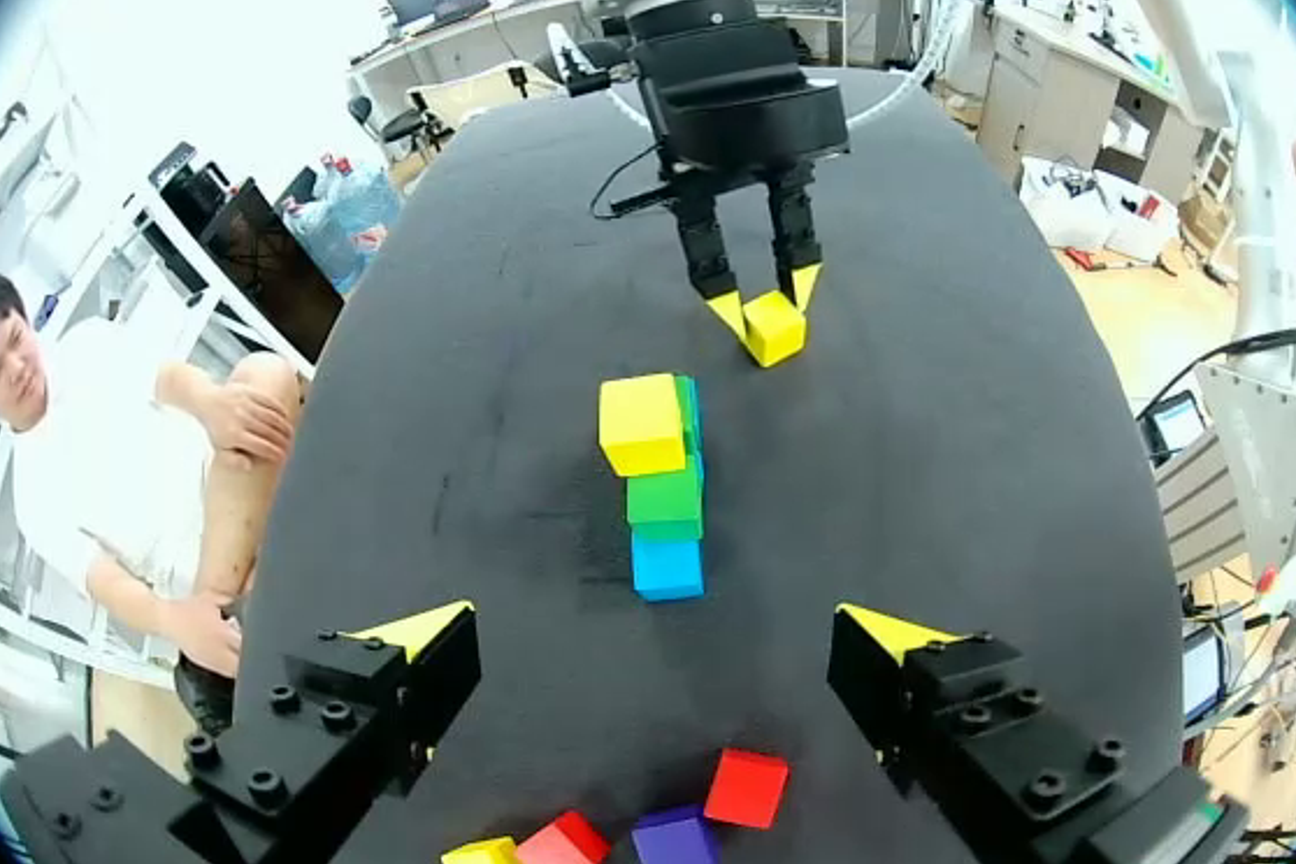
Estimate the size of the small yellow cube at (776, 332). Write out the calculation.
Real span ≈ 4.0 cm
Edges: (759, 297), (788, 356)
Span in pixels = √((788 - 759)² + (356 - 297)²) = 66 px
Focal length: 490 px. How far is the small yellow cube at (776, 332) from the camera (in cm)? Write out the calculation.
Depth = focal length × real span / span in pixels = 490 × 4.0 / 66 = 29.7 cm
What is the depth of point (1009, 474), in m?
0.23
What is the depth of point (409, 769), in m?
0.06
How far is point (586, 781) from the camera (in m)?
0.20
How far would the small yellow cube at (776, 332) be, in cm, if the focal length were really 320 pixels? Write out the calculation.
Depth = focal length × real span / span in pixels = 320 × 4.0 / 66 = 19.4 cm
